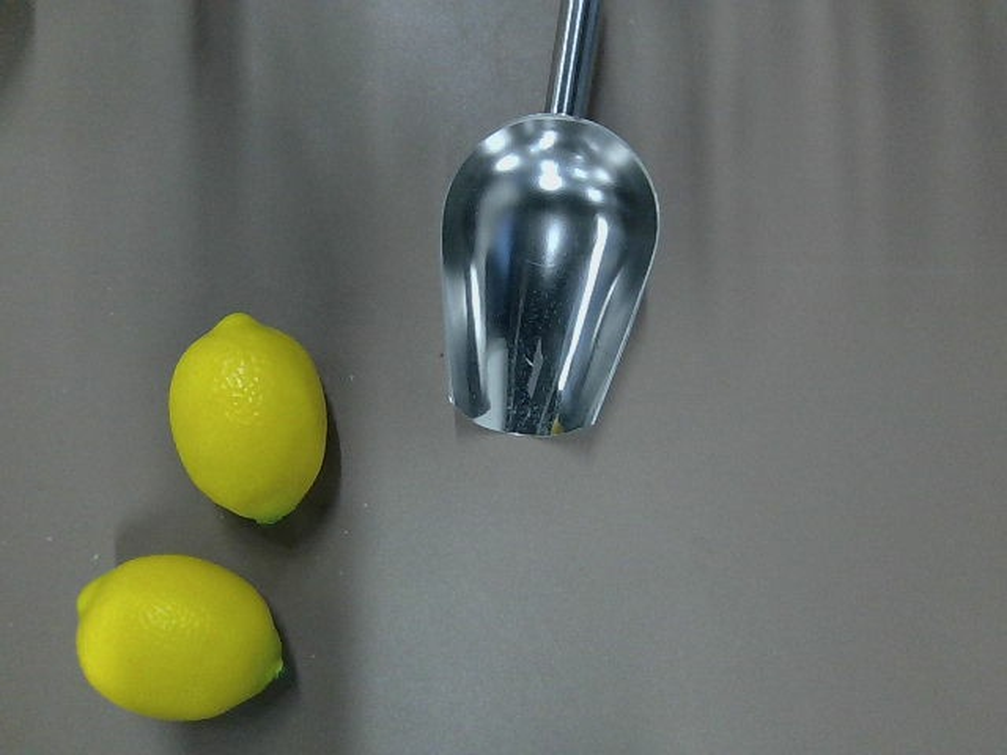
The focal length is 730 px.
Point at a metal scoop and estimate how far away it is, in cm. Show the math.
Pixel: (551, 208)
Opposite edges: (549, 84), (549, 434)
Apparent size = 434 − 84 = 350 px
Physical size ≈ 16.3 cm
Depth = focal length × physical size / apparent size = 730 × 16.3 / 350 = 34.0 cm
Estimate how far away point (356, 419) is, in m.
0.37
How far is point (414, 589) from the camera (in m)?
0.37
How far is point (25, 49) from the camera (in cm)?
35.8
